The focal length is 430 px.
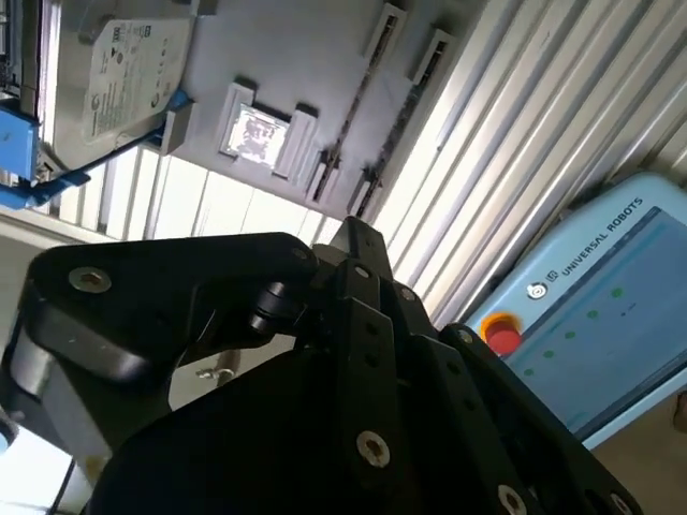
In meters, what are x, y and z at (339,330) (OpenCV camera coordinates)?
(-0.001, 0.015, 0.088)

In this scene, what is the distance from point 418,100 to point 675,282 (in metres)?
0.271

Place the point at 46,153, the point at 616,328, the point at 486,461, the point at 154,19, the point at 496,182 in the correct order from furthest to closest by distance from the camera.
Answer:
the point at 616,328 → the point at 496,182 → the point at 154,19 → the point at 46,153 → the point at 486,461

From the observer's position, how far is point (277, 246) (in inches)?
4.17

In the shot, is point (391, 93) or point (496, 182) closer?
point (391, 93)

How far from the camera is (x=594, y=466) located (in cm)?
8.3

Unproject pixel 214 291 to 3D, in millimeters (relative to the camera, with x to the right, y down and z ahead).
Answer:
(-27, 7, 88)

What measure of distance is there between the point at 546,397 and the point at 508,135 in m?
0.272

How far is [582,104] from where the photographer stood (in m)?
0.314

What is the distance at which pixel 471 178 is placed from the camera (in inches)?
13.59

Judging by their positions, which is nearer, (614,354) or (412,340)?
(412,340)

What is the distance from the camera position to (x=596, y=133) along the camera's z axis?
0.325m

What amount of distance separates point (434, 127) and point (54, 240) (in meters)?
0.344

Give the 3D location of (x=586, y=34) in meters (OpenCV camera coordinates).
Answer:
(0.169, -0.154, 0.291)

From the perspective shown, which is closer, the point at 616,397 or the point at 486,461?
the point at 486,461

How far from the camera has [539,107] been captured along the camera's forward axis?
0.316 m

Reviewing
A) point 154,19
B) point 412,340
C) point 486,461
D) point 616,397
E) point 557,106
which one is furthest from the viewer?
point 616,397

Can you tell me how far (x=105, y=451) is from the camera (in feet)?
0.198

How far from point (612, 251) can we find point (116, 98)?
36.8 centimetres

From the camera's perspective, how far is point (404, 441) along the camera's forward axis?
0.067 meters

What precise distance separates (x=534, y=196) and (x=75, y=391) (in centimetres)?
35.8

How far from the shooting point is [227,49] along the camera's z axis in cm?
29.1

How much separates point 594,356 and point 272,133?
0.358 m
